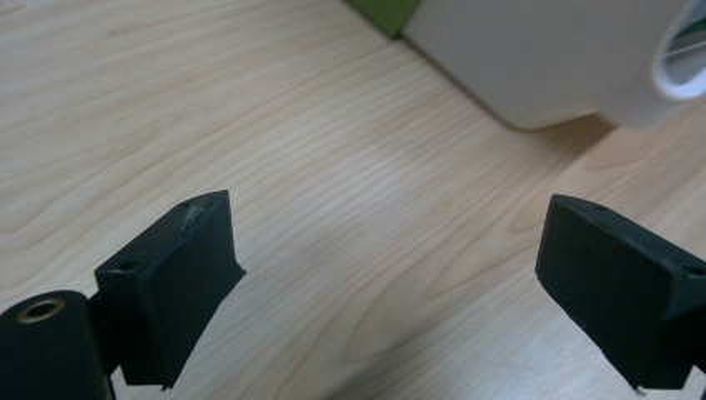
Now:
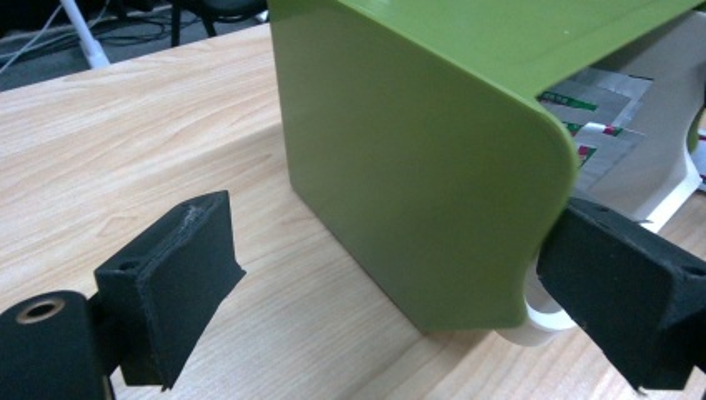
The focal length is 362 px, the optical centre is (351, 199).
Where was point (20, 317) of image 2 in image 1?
on the gripper
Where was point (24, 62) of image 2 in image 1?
out of view
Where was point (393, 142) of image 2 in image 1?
out of view
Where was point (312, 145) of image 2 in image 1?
out of view
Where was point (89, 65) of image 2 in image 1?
out of view
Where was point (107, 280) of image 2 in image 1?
on the gripper
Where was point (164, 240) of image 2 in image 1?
on the gripper
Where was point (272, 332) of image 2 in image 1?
[272, 35]
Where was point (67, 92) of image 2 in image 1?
out of view
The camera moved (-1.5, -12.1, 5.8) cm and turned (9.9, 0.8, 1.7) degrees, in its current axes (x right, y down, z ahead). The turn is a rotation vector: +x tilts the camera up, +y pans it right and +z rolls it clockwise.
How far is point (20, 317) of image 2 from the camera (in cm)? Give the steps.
Same point in image 1: it moves with the camera, so can't triangulate
Depth by eye ≈ 5.7 cm
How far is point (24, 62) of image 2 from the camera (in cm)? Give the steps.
Same point in image 1: out of view, so can't triangulate
Depth by eye ≈ 141.8 cm
